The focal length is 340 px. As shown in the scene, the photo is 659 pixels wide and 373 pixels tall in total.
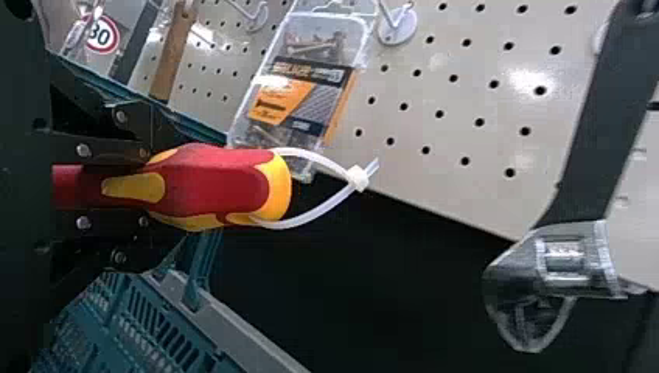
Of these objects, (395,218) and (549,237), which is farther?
(395,218)

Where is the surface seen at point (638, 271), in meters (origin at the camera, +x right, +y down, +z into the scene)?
(0.160, 0.046, 0.177)

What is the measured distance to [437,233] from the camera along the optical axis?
0.783 feet

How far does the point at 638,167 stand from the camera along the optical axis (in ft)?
0.613

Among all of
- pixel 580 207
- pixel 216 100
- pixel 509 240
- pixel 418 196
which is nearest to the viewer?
pixel 580 207

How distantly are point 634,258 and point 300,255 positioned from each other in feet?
0.711

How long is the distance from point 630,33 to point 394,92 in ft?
0.511

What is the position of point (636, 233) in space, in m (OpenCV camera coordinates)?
(0.163, 0.026, 0.181)

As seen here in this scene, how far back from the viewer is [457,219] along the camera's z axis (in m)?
0.227

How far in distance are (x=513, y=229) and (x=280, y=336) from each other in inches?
7.61

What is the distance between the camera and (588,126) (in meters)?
0.130

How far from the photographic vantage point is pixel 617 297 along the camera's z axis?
0.367ft

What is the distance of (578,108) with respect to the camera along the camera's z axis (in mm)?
207

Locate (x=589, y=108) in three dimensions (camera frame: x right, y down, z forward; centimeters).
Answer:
(10.0, -3.0, 13.2)

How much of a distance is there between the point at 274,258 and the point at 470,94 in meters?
0.205

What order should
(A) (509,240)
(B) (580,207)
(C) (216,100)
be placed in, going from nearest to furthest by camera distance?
(B) (580,207) → (A) (509,240) → (C) (216,100)

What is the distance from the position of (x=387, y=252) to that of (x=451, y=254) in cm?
4.6

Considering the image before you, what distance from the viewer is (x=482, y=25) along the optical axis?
248mm

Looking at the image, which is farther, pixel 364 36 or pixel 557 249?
pixel 364 36

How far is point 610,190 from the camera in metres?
0.122

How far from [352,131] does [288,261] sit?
123 millimetres

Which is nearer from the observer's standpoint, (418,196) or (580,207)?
(580,207)

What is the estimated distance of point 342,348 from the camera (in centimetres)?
25.0
